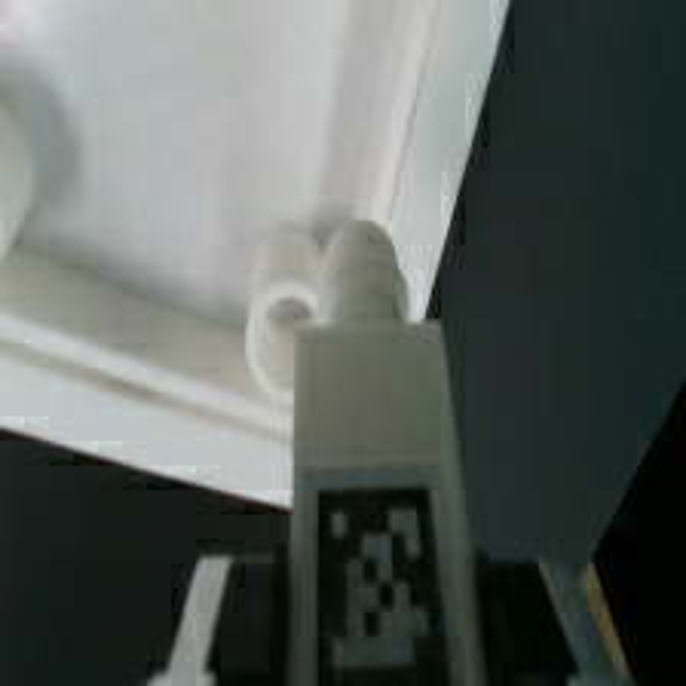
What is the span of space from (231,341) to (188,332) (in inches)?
0.69

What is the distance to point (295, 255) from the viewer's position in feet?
0.61

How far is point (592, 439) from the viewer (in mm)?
249

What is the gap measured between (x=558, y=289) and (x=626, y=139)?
4.3 centimetres

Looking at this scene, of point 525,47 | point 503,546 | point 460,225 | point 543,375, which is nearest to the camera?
point 525,47

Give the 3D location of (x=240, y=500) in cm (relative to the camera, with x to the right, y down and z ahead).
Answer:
(-5.4, 4.6, 24.4)

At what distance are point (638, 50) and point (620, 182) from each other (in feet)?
0.10

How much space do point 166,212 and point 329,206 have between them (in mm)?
64

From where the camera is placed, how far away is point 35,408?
183mm

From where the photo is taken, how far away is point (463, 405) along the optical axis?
0.24 m

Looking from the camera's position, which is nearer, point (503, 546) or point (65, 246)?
point (65, 246)

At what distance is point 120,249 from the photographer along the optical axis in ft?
0.64

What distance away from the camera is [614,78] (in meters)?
0.19

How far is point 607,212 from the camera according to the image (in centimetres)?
20.7

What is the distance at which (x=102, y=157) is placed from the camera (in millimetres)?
181

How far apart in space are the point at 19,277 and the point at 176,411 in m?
0.07

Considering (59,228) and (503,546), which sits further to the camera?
(503,546)

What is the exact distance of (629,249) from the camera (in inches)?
8.42

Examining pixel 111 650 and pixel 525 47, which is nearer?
pixel 525 47

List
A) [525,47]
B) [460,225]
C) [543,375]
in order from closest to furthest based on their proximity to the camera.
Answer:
1. [525,47]
2. [460,225]
3. [543,375]

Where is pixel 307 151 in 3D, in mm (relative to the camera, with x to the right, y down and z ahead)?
(-15, -40, 187)

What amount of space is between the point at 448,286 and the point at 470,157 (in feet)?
0.11

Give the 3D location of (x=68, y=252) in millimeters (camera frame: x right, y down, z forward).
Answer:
(-111, -19, 193)
